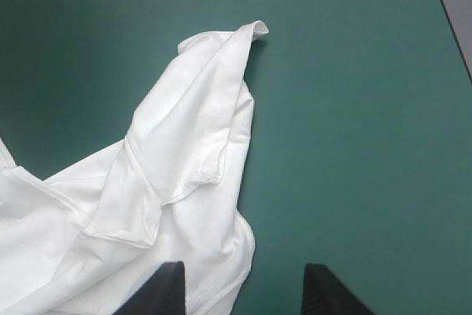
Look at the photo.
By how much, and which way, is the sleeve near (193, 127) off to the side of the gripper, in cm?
Should be 4.4 centimetres to the left.
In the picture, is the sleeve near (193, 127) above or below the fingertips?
The sleeve near (193, 127) appears above the fingertips in the picture.
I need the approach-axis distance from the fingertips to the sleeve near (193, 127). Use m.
The sleeve near (193, 127): 0.271 metres.
